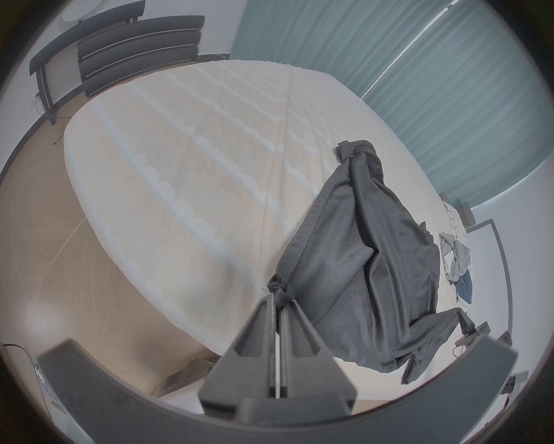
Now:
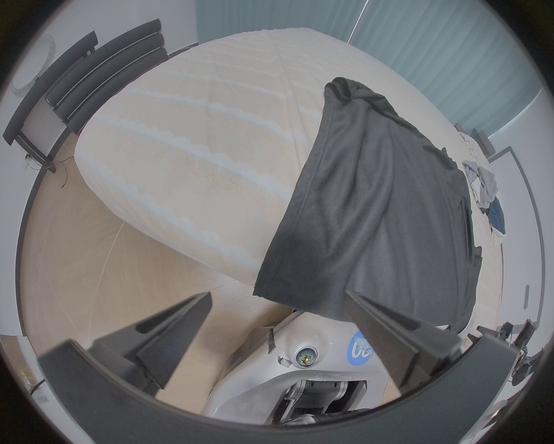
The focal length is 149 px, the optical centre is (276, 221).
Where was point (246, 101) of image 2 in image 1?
[233, 144]
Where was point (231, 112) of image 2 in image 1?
[213, 153]
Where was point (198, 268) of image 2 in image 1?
hidden
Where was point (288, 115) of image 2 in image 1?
[270, 172]
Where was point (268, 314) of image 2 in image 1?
hidden
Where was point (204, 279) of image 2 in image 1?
hidden
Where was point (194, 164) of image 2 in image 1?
[155, 205]
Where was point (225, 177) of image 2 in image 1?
[181, 231]
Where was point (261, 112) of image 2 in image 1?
[243, 161]
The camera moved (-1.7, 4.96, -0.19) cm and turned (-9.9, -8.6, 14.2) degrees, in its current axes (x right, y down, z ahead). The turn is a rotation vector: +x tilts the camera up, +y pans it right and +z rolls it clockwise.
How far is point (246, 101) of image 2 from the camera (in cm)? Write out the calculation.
Match in image 1: (233, 144)
Lens distortion: too large to triangulate
Estimated depth ≈ 17.6 cm
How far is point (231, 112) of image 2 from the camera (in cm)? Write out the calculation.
Match in image 1: (213, 153)
Lens distortion: too large to triangulate
Estimated depth ≈ 16.5 cm
